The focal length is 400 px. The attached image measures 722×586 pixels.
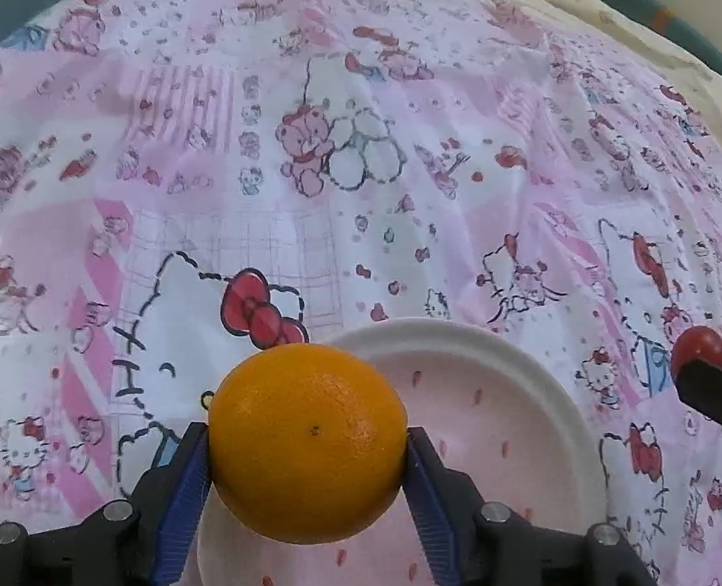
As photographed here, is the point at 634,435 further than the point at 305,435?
Yes

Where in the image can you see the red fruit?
[699,349]

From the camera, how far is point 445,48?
371mm

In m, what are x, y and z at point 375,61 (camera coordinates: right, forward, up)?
(0.021, 0.338, 0.222)

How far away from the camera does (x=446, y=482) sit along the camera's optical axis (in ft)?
0.284

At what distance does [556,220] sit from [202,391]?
26.9 cm

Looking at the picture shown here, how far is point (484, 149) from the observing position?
29.7 centimetres

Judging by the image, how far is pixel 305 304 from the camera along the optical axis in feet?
0.683

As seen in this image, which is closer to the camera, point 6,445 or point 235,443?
point 235,443

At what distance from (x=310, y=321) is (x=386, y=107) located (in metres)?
0.200

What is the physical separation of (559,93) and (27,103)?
0.484m

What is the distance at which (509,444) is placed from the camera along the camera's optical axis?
0.636 feet

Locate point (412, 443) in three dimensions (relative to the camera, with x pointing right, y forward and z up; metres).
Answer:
(0.015, 0.106, -0.041)

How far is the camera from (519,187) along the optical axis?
271mm

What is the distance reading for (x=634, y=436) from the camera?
20.3 cm

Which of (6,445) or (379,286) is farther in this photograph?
(379,286)

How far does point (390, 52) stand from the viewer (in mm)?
350

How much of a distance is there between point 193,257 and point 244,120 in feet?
0.411
